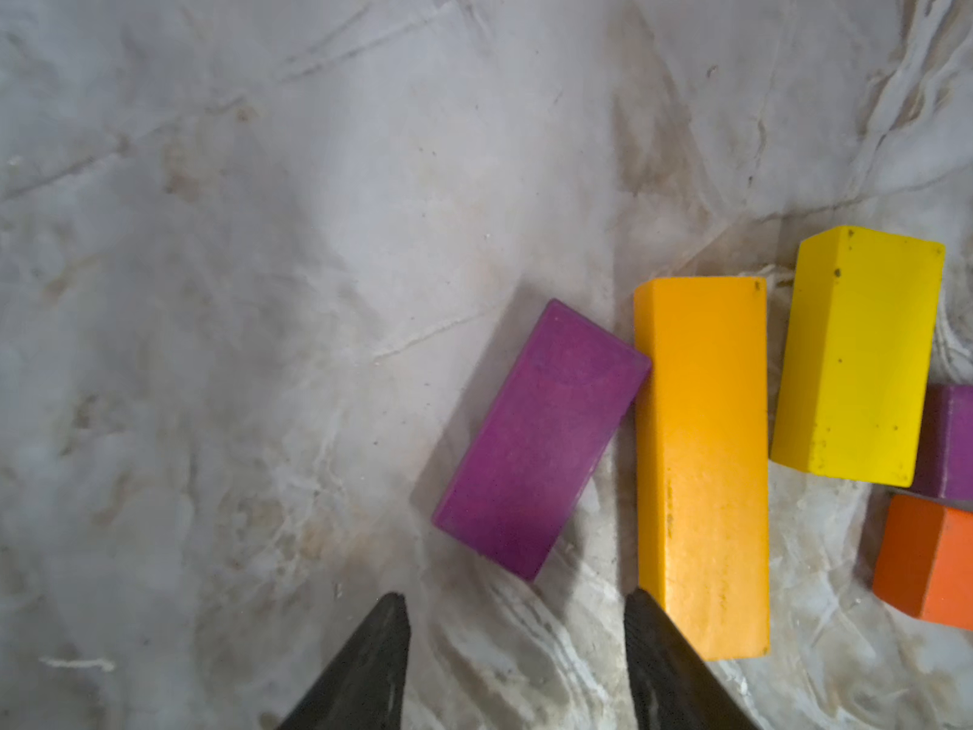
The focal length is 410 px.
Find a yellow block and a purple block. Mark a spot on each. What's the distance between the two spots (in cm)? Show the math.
Yellow block: at (701, 320), depth: about 10.1 cm
Purple block: at (575, 378), depth: about 9.9 cm
Offset in the image plane: about 3.4 cm
Depth offset = 10.1 - 9.9 = 0.2 cm
Distance = sqrt(offset in the image plane^2 + depth offset^2) = sqrt(3.4^2 + 0.2^2) = 3.4 cm
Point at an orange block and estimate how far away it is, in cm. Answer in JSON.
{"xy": [969, 571], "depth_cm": 10.9}
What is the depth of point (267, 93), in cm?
10.5
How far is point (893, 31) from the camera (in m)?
0.121
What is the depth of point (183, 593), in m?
0.105
